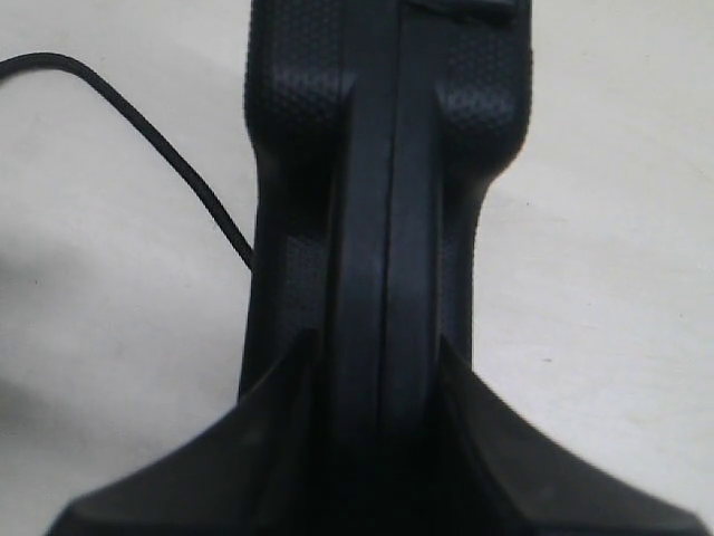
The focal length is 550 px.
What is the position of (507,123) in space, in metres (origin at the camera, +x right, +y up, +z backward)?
(0.032, 0.026, -0.118)

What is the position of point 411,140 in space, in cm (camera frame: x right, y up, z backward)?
(1.1, 2.1, -11.0)

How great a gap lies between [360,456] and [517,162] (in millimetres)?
265

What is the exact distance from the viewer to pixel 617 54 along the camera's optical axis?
35.0 centimetres

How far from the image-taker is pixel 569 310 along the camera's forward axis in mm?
320

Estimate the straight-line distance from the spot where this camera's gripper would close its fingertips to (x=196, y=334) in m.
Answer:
0.194

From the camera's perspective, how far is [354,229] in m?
0.106

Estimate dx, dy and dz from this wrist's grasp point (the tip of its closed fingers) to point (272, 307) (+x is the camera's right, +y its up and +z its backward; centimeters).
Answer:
(-2.2, 1.8, -1.9)

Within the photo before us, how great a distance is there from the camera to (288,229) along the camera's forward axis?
0.465ft

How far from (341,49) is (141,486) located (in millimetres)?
88

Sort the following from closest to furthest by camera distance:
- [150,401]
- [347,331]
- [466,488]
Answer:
1. [466,488]
2. [347,331]
3. [150,401]

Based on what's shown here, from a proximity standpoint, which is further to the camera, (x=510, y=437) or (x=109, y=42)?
(x=109, y=42)

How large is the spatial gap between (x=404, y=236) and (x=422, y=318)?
0.053ft

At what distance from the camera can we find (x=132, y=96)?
310 millimetres

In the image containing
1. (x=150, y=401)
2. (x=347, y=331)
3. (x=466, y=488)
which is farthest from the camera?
(x=150, y=401)

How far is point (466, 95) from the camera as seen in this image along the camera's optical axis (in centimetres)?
11.5

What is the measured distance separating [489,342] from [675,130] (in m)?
0.181

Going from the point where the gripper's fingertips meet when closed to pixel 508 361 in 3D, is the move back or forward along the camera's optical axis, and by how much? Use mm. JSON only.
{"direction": "forward", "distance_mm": 191}

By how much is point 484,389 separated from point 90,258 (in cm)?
25.9

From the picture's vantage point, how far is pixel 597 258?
32.7 centimetres

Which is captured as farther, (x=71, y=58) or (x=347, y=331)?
(x=71, y=58)

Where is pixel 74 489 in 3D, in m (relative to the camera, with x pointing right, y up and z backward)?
(-0.140, -0.122, -0.276)

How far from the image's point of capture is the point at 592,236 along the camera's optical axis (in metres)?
0.329

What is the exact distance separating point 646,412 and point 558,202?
0.129m

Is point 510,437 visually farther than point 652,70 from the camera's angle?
No

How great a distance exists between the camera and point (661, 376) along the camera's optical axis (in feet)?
1.050

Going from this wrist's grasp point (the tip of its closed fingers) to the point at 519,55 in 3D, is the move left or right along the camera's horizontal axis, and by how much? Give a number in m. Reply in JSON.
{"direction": "right", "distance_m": 0.034}
